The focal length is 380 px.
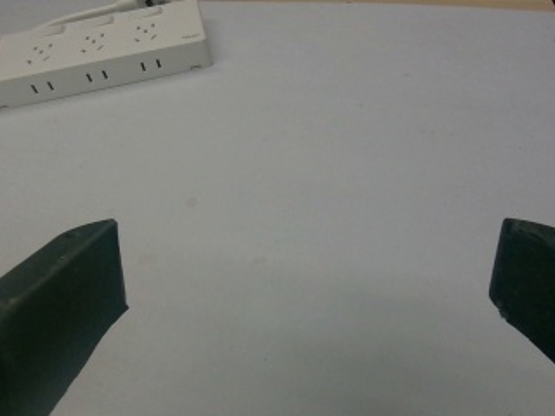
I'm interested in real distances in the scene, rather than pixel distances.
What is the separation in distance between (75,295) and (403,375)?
0.129 meters

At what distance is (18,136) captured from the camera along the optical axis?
0.278 meters

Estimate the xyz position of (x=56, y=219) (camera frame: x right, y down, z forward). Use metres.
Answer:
(-0.131, 0.007, 0.220)

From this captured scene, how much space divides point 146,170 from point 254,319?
0.415 feet

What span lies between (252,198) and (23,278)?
0.157 meters

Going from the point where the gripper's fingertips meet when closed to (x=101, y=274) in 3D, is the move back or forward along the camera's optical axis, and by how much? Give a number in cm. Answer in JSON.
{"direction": "back", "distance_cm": 3.3}

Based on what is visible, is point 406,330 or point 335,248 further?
point 335,248

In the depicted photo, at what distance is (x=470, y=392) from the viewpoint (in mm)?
144

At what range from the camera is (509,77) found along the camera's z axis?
0.274 m

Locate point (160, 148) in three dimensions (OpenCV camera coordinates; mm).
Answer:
(-80, -41, 254)

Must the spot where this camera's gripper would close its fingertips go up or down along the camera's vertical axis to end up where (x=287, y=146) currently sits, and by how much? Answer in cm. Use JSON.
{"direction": "up", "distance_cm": 4.6}

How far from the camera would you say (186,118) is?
0.274 meters

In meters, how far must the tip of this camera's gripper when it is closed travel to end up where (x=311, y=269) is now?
0.076

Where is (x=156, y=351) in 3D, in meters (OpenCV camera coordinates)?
(-0.053, 0.063, 0.164)

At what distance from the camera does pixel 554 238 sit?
3.03 inches

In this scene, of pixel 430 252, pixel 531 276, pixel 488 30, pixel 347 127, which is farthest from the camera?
pixel 488 30

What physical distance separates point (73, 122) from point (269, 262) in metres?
0.201

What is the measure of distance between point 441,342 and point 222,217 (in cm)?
12.3

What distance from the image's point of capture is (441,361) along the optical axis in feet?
0.500

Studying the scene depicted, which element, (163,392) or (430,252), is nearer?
(163,392)

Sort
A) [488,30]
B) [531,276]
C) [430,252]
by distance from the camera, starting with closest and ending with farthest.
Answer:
[531,276]
[430,252]
[488,30]

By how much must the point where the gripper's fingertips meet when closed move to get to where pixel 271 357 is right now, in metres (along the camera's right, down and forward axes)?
(-0.009, 0.057, 0.046)

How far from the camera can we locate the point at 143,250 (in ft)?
0.656

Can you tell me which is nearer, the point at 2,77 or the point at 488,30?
the point at 2,77

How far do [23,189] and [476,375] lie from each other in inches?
10.64

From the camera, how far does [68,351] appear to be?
6.9 centimetres

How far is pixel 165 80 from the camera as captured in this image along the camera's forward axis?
310 millimetres
